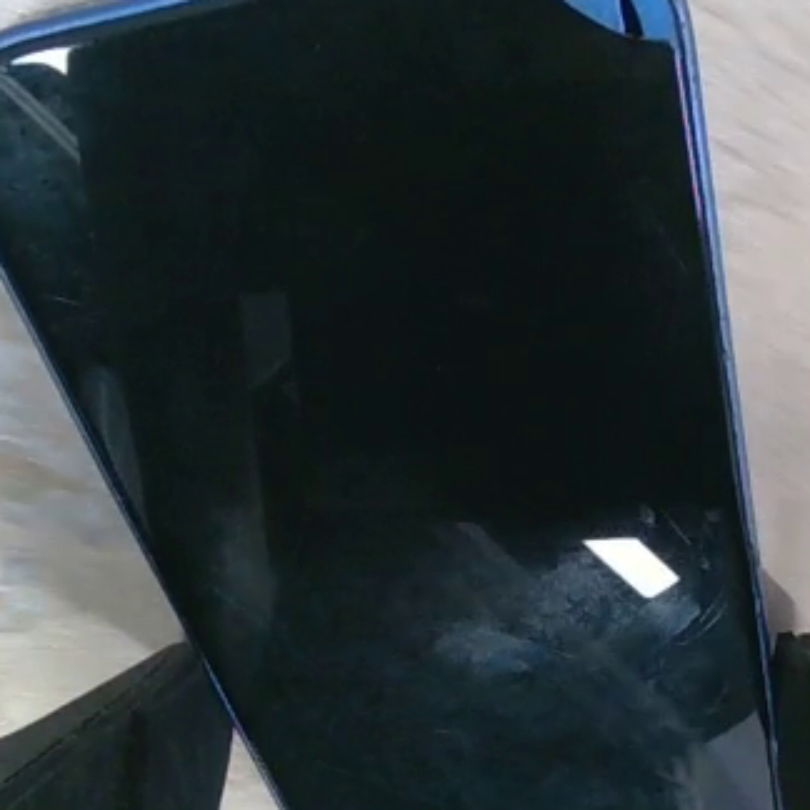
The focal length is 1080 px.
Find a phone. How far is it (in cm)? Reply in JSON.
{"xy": [331, 166], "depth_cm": 10.7}
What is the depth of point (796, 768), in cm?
13.6
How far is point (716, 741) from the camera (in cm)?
14.8
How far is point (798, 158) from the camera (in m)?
0.112
